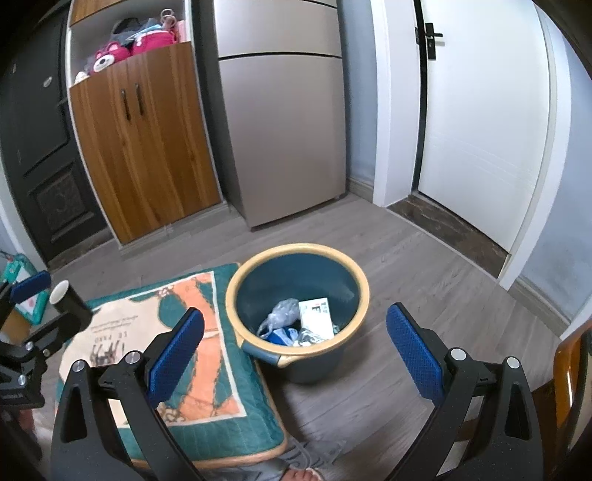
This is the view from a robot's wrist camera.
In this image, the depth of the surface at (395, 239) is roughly 0.91m.
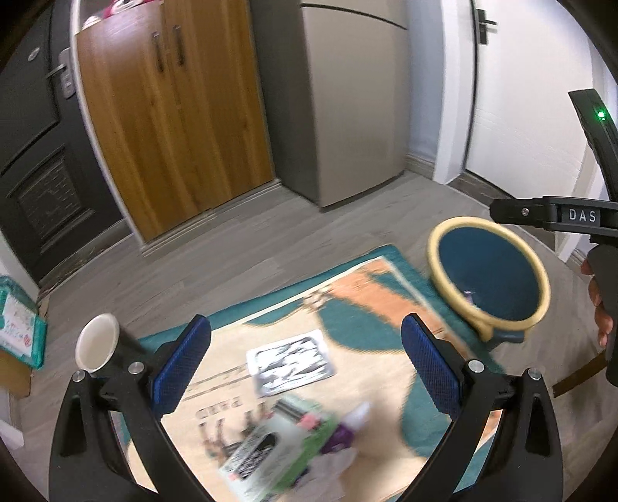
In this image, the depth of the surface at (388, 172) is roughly 1.00m.
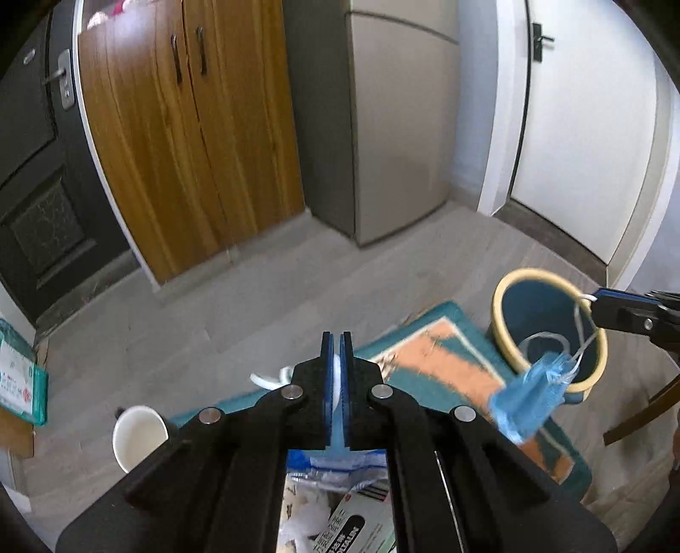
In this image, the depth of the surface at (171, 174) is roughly 0.57m.
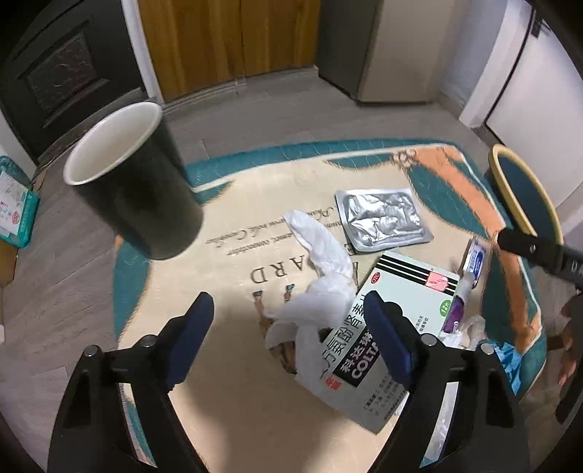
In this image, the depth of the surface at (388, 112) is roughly 0.71m.
